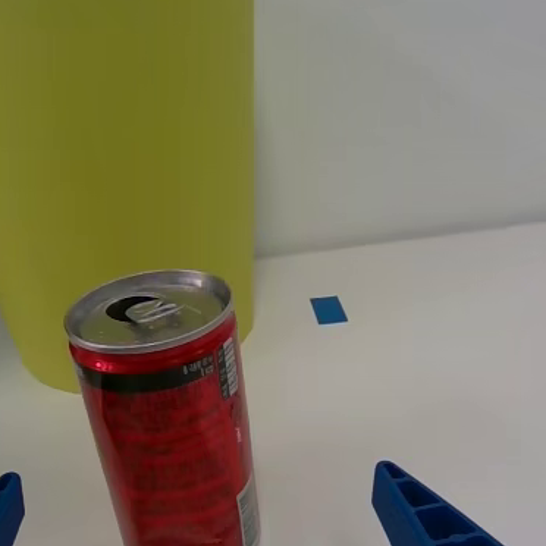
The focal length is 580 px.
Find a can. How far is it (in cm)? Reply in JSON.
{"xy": [160, 379], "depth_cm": 15.8}
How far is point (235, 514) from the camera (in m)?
0.192
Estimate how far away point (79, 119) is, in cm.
24.9
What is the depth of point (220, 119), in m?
0.280
